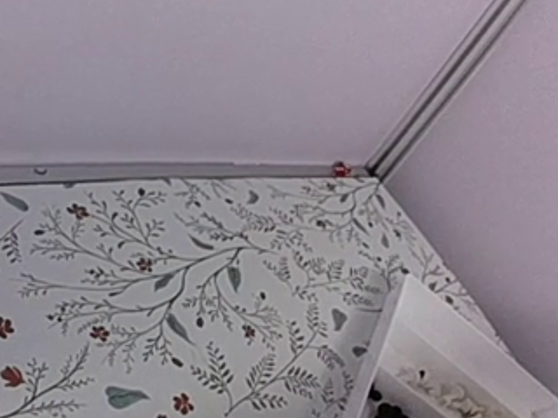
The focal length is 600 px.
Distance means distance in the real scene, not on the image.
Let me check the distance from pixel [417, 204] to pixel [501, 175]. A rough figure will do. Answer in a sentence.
The distance is about 6 inches.
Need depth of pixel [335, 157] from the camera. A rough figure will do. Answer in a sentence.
The camera is 33 inches from pixel [335, 157].
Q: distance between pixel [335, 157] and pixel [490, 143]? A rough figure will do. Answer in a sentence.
It comes to 9 inches.
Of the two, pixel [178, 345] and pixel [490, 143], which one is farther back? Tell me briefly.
Pixel [490, 143], by depth.
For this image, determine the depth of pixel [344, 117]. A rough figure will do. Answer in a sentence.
I'd say 31 inches.
